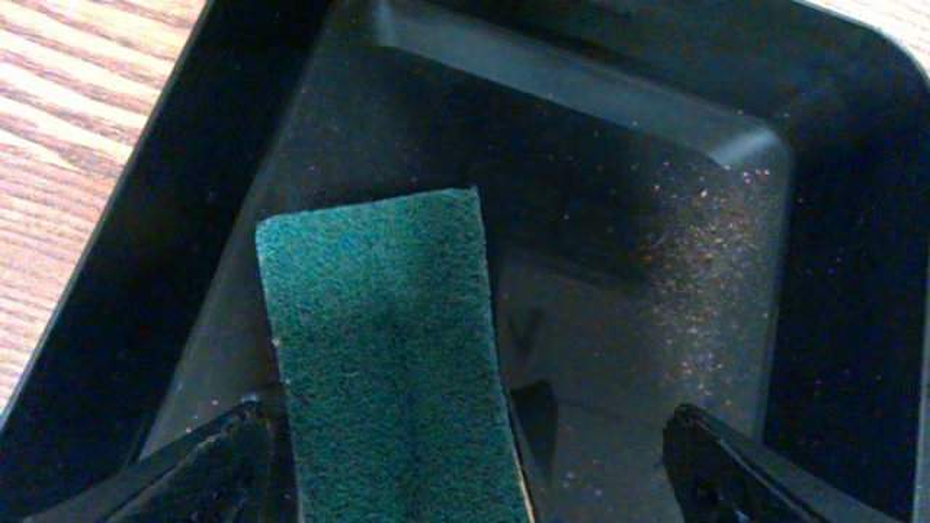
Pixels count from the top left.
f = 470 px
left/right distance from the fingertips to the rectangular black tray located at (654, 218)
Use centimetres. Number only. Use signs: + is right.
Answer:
6.2
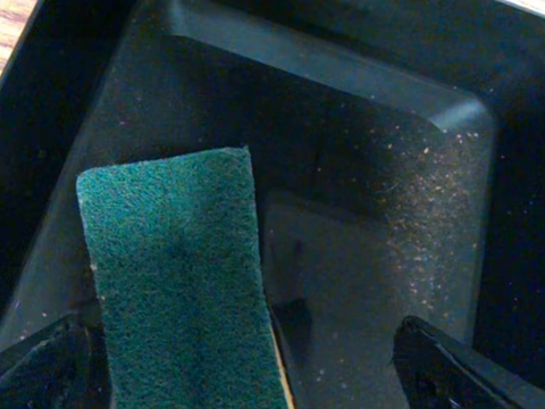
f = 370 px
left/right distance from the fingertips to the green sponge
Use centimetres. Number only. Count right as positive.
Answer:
-2.1
